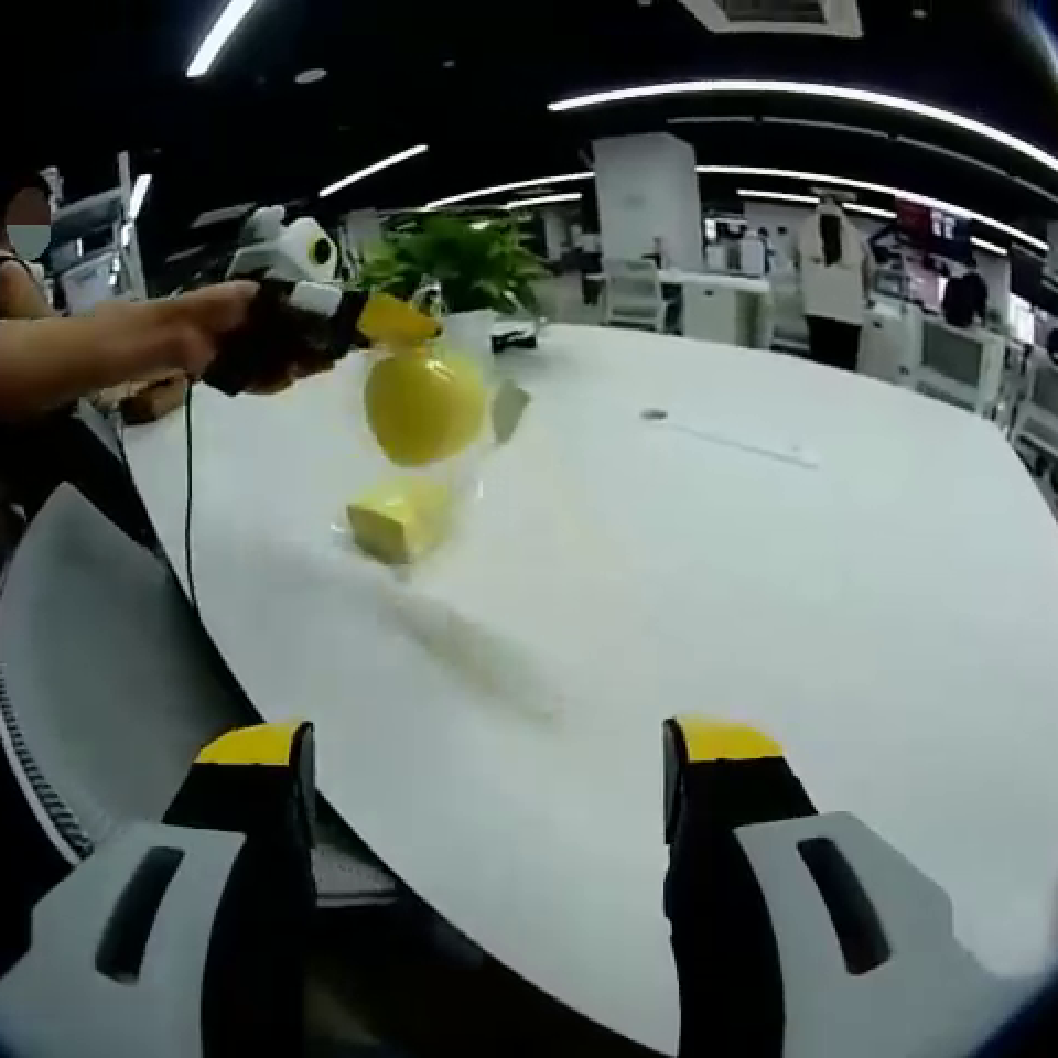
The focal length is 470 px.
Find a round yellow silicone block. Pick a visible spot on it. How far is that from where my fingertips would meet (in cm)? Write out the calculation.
Where the fingertips would meet: at (525, 712), depth ≈ 12.8 cm
Round yellow silicone block: at (426, 397), depth ≈ 27.0 cm
Ahead = object depth - fingertip depth = 27.0 - 12.8 = 14.2 cm
Right of the fingertips ≈ -4.7 cm
Down from the fingertips ≈ -12.9 cm
Straight-line distance = √(ahead² + right² + down²) = √(14.2² + (-4.7)² + (-12.9)²) = 19.8 cm
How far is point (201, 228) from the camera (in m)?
4.028
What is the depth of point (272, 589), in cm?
39.0
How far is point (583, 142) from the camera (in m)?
4.086
